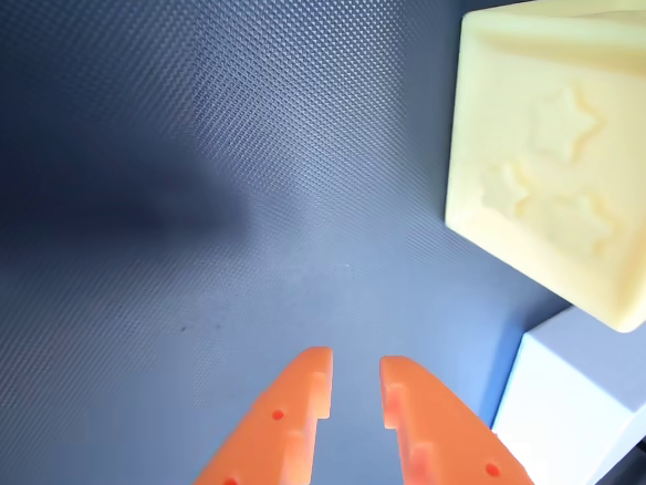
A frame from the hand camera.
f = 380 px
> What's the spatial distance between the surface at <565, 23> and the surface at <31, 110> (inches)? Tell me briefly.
Roughly 6.6 in.
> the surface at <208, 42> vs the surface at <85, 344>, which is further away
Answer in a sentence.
The more distant is the surface at <85, 344>.
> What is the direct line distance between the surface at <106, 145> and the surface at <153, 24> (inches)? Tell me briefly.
About 1.5 in apart.
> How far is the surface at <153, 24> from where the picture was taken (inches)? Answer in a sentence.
It's about 4.5 in away.
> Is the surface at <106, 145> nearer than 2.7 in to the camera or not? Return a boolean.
False
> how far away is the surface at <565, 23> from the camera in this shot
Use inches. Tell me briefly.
Maybe 5.0 in.
